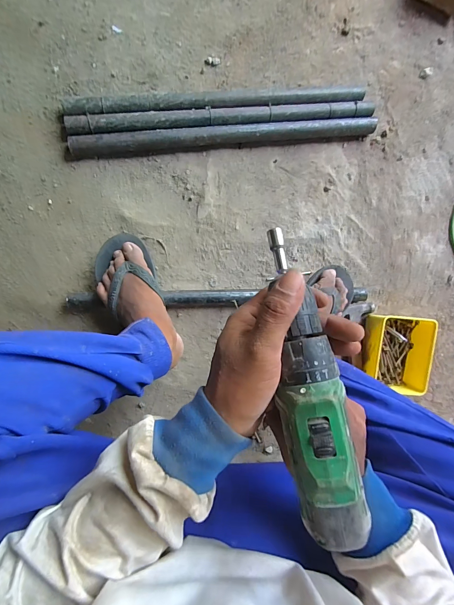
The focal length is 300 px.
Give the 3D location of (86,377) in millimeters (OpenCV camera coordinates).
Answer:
(-151, 81, 310)

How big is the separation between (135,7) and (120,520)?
803 millimetres

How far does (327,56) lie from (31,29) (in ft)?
1.839

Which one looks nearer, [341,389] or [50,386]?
[341,389]

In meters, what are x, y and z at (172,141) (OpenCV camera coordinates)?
(-0.104, -0.295, 0.572)

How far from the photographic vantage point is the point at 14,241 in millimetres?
535

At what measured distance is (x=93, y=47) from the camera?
1.852 ft

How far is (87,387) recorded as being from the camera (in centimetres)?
30.8

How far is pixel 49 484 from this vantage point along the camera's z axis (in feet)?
0.760

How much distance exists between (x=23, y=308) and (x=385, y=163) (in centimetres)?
79.4

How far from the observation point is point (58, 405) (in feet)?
0.880

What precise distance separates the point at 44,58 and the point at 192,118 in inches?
11.12

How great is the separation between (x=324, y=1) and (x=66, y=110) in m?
0.557

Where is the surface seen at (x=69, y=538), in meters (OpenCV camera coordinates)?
(-0.109, 0.164, 0.193)

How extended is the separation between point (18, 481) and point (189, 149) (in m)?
0.591

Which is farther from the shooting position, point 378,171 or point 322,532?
point 378,171

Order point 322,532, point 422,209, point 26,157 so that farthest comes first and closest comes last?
point 422,209
point 26,157
point 322,532

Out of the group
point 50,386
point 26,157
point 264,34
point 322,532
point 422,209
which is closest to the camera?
point 322,532

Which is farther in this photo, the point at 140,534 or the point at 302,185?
the point at 302,185

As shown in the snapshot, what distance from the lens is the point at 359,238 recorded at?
0.680 metres

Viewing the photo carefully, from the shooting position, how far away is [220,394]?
211 millimetres

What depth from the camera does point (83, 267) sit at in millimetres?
563

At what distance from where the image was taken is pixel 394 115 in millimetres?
685
